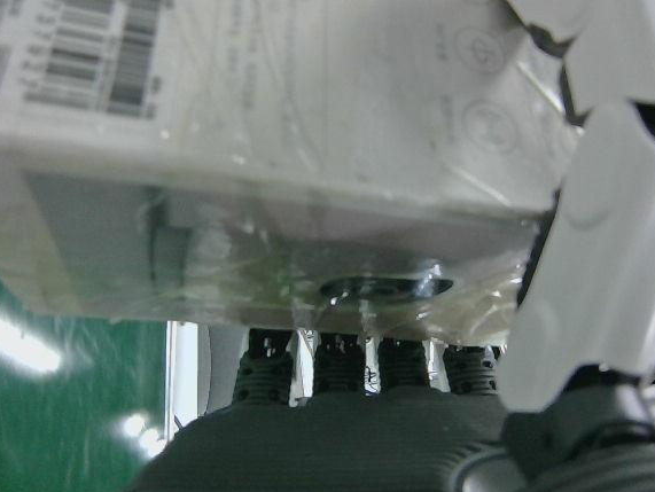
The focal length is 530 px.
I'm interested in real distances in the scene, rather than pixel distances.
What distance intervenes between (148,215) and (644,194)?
81 millimetres

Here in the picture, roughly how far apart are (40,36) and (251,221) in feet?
0.149

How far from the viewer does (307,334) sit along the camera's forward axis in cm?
17.0

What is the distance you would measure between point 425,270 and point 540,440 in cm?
4.3

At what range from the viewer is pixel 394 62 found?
0.094 meters

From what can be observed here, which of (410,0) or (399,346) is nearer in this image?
(410,0)

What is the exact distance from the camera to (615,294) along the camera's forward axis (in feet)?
0.230

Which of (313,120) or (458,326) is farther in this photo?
(458,326)

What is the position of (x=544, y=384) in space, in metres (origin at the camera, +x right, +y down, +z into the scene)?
(0.031, 0.020, 0.076)

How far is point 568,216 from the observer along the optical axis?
0.258 ft

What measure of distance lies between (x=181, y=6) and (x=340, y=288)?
7.2cm

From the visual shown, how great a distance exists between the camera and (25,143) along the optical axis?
0.079 metres

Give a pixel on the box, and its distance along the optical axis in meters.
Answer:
(263, 114), 0.086 meters

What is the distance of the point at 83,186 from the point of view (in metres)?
0.088

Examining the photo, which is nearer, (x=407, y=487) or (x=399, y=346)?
(x=407, y=487)

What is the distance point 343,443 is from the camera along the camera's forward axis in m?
0.108

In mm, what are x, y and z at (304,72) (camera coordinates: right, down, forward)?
(-4, -29, 89)

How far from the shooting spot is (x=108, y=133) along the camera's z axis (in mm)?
82
